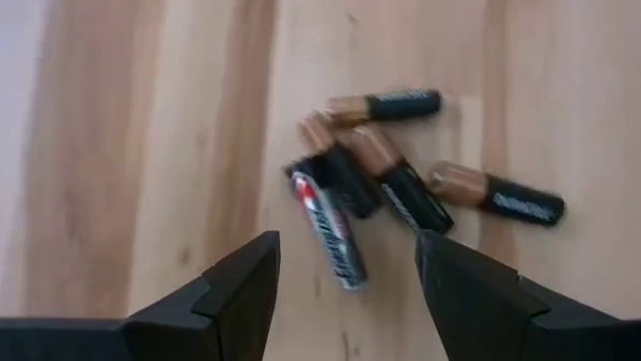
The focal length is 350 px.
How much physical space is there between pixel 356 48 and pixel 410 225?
7.4 centimetres

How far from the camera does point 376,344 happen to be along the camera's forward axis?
0.428 feet

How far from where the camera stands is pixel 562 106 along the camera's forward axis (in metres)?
0.15

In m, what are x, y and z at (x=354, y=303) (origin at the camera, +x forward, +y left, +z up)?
(0.132, -0.013, -0.047)

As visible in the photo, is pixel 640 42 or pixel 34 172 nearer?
pixel 34 172

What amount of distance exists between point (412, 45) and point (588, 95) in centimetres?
8.0

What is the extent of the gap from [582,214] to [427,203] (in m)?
0.07

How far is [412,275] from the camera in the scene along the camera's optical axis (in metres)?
0.14

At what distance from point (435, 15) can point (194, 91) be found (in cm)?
10.4

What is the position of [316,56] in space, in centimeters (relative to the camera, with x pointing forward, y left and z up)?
(14.1, 0.2, 5.0)

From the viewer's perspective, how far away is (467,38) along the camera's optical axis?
148 millimetres

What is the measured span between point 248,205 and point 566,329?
4.12 inches

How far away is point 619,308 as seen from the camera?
0.14 metres

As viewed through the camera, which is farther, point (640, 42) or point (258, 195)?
point (640, 42)

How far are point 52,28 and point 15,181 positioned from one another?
2.35 inches

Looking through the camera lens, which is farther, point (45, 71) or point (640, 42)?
point (640, 42)

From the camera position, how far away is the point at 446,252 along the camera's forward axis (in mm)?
88

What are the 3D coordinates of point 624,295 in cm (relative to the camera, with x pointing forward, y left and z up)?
(14.0, -12.4, -4.7)

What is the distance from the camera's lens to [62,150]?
5.10 inches

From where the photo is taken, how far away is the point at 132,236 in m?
0.13

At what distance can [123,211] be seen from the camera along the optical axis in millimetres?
129
